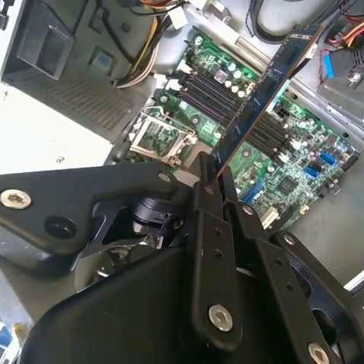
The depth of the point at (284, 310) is 3 inches.
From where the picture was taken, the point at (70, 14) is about 12 inches away.
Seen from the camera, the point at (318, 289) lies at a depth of 4 inches.
